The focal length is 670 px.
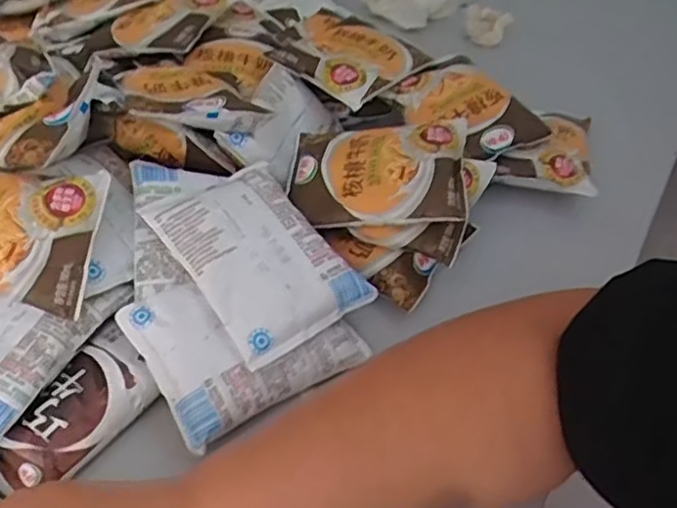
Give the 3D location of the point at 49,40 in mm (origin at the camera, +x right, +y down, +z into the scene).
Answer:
(-264, -195, 607)

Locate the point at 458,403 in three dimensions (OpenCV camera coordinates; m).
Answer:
(0.055, 0.069, 0.307)

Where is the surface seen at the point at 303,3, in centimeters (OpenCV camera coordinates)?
(-3.9, -28.2, 74.8)

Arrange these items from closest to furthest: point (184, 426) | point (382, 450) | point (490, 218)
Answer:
point (382, 450)
point (184, 426)
point (490, 218)

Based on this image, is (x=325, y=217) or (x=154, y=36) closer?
(x=325, y=217)

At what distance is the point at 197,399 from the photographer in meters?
0.377

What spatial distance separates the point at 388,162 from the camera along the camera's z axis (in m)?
0.463

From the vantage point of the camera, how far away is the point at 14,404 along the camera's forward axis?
1.197 feet

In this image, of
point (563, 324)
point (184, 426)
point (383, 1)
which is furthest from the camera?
point (383, 1)

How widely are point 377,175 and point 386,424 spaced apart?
0.669 ft

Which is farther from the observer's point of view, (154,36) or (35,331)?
(154,36)

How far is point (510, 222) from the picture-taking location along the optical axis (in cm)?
53.9

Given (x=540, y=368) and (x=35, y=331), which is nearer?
(x=540, y=368)

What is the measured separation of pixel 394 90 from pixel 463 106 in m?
0.059

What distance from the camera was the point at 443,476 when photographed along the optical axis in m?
0.308

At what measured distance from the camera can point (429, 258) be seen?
1.496 feet

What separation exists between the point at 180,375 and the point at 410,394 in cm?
14.4

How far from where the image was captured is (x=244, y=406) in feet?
1.256

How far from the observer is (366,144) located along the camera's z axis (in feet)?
1.582

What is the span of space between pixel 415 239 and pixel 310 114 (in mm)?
162

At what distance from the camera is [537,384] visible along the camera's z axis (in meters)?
0.317

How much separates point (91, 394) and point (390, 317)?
19.5 cm

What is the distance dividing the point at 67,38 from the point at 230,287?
35.9 centimetres
